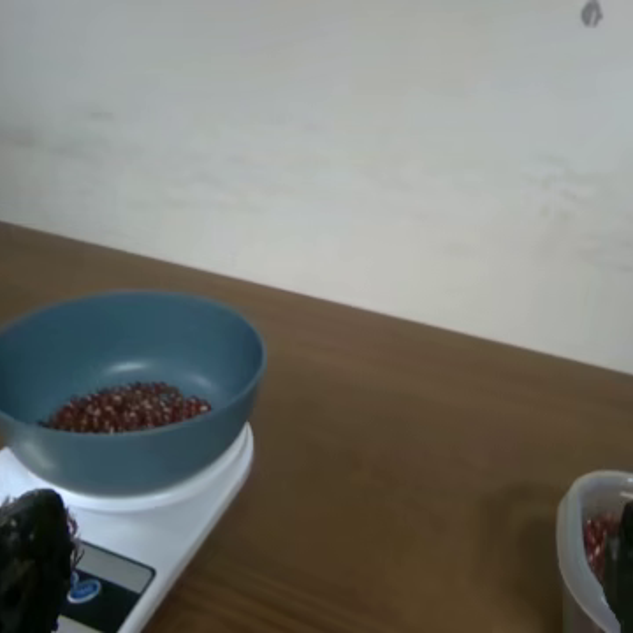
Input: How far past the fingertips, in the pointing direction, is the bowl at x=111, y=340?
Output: The bowl at x=111, y=340: 11.8 inches.
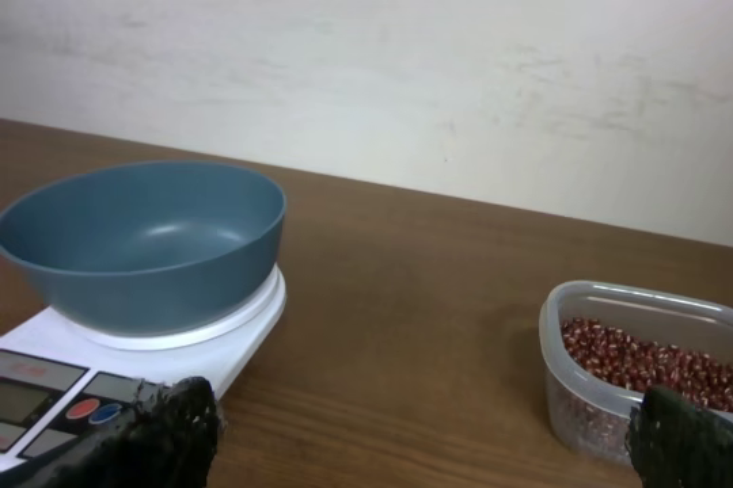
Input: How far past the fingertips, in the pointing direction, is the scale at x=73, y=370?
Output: The scale at x=73, y=370: 5.5 inches.
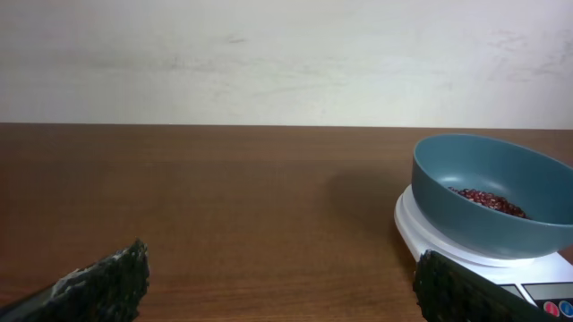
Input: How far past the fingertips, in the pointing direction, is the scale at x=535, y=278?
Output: The scale at x=535, y=278: 5.1 inches.
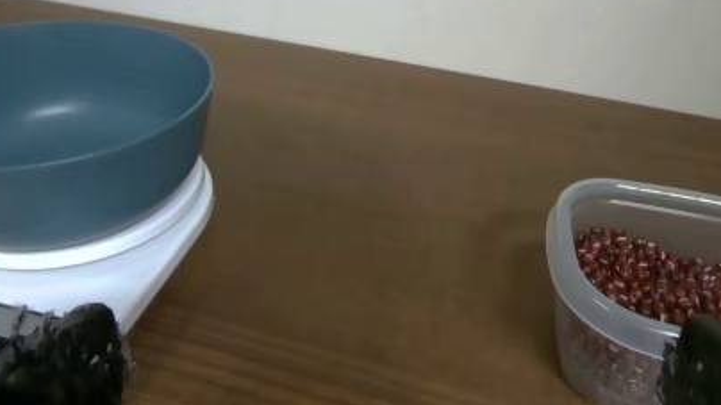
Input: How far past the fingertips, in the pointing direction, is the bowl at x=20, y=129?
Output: The bowl at x=20, y=129: 9.8 inches.
